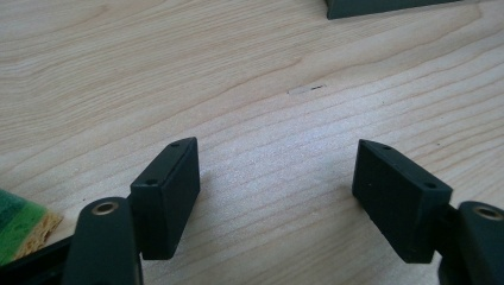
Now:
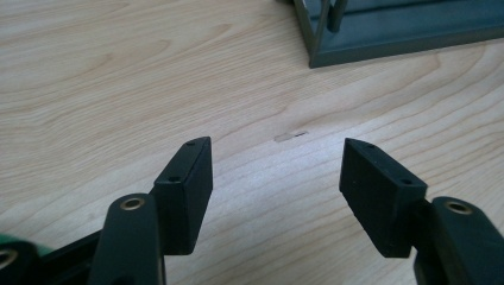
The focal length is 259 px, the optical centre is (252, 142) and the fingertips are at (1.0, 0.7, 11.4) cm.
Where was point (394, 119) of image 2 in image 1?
[427, 72]
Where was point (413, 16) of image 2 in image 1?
out of view
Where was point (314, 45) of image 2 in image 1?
out of view
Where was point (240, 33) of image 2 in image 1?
out of view
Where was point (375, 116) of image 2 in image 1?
[404, 69]
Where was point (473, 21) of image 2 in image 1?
out of view
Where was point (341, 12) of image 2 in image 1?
out of view
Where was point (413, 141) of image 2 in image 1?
[450, 96]
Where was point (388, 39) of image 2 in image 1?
out of view
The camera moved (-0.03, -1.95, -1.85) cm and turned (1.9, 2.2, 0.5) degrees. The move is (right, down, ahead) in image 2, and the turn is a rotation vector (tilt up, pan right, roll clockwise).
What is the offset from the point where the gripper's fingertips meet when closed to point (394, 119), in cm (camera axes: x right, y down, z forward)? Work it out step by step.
Match in image 1: (427, 72)
Lens distortion: small
Corrected for the turn = (427, 72) rotated by (-1.9, -2.2, -0.5) degrees = (411, 81)
Shift in y = 81 − 119 = -38 px
Pixels from centre = 81 − 142 = -61 px
Depth = (focal length × move down − pixels from centre × move ahead) / shift = (259 × (-1.95) − (-61) × (-1.85)) / (-38) = (-505.05 − 112.85) / (-38) = -617.9 / (-38) = 16.3 cm
Right of the camera = (x − centre x) × depth / focal length = (394 − 252) × 16.3 / 259 = 8.9 cm
Down from the camera = (y − centre y) × depth / focal length = (119 − 142) × 16.3 / 259 = -1.4 cm
Offset = (right, down, depth) − fingertips = (8.9, -1.4, 16.3) − (1.0, 0.7, 11.4) = (7.9, -2.1, 4.9) cm
Would closing now pinch that exact spot? no
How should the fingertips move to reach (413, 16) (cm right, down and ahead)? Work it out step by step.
Match in image 1: out of view, so can't triangulate
Estimated depth ≈ 19.0 cm
Right of the camera ≈ 11.9 cm
Down from the camera ≈ -9.4 cm
Offset = (right, down, depth) − fingertips = (11.9, -9.4, 19.0) − (1.0, 0.7, 11.4) = (10.9, -10.1, 7.6) cm
Would closing now pinch that exact spot? no
